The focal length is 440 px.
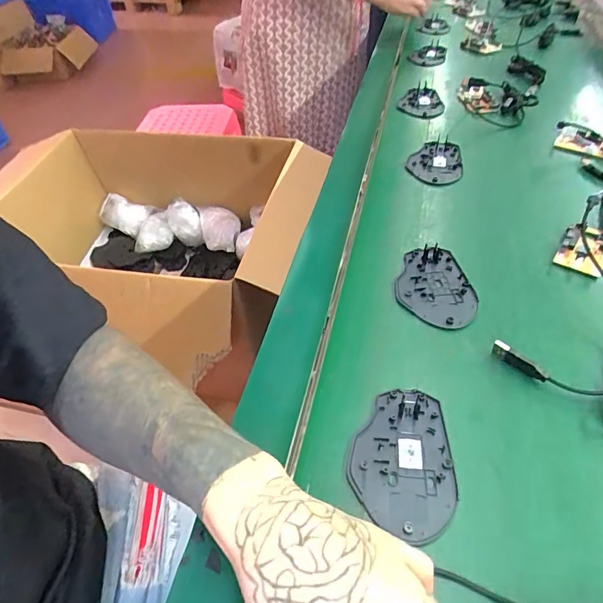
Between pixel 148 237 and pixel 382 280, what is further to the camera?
pixel 148 237

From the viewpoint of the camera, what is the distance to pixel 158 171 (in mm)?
1026

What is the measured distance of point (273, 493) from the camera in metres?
0.25

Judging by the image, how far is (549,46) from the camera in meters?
0.98

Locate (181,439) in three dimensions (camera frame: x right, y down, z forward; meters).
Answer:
(-0.074, 0.085, 0.270)

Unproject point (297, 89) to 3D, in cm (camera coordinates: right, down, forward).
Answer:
(-1.2, -55.0, 113.7)

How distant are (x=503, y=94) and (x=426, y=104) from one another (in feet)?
0.47

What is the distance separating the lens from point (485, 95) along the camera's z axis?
0.79m

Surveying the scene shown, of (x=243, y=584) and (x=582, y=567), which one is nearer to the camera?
(x=243, y=584)

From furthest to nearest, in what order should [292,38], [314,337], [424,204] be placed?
1. [292,38]
2. [424,204]
3. [314,337]

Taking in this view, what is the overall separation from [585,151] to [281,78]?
2.477ft

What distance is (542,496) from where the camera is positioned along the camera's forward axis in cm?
30.0

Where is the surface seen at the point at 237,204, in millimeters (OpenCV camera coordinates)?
(-150, -229, 1034)

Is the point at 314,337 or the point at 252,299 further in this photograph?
the point at 252,299

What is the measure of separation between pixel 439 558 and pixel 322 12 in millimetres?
1310

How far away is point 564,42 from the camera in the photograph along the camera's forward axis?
99.6cm

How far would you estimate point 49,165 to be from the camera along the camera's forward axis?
1.05 meters

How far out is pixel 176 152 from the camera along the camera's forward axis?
0.94 metres

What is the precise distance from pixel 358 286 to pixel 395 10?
91.7cm

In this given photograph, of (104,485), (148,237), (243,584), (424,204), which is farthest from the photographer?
(148,237)

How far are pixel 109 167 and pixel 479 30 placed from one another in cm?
96.3

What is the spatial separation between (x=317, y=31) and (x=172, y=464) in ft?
3.83

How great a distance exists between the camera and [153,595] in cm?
40.7
